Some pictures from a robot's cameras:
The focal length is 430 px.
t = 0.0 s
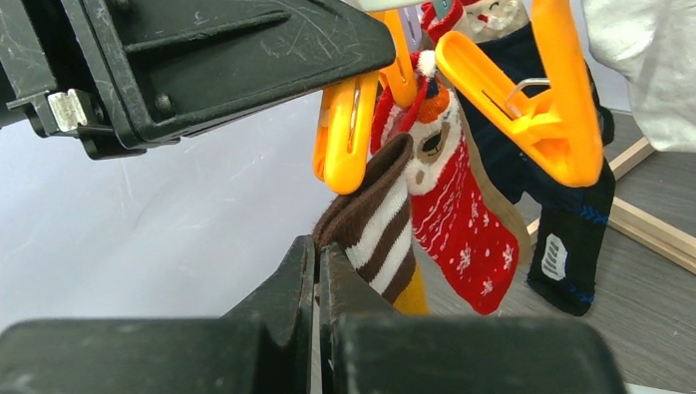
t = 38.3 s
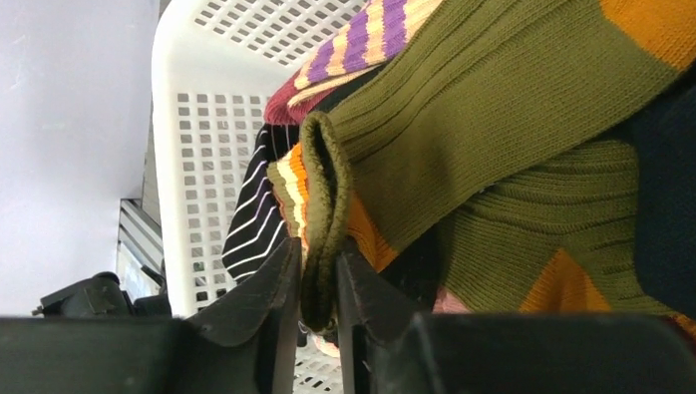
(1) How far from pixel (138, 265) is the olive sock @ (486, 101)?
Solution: About 61.5 centimeters, straight-line.
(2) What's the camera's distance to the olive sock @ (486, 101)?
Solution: Estimated at 16.6 centimeters.
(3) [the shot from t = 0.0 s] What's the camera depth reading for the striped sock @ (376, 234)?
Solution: The depth is 15.3 centimeters.
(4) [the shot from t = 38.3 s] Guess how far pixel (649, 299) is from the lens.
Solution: 15.9 centimeters or so.
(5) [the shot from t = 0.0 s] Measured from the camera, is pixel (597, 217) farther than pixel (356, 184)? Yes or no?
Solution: Yes.
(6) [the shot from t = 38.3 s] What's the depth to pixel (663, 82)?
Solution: The camera is 13.0 centimeters from pixel (663, 82).
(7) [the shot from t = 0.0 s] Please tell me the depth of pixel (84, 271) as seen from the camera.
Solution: Pixel (84, 271) sits about 51.9 centimeters away.
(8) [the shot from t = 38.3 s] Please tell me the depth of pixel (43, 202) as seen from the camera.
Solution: Depth: 62.4 centimeters.
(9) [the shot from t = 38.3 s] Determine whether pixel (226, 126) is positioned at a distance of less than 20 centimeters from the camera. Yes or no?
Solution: No.
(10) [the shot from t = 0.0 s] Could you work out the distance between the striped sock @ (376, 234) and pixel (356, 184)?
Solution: 2.1 centimeters or so.
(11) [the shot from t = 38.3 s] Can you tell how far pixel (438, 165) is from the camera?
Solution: Approximately 17.9 centimeters.
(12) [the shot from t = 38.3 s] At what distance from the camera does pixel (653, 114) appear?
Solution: Approximately 13.4 centimeters.
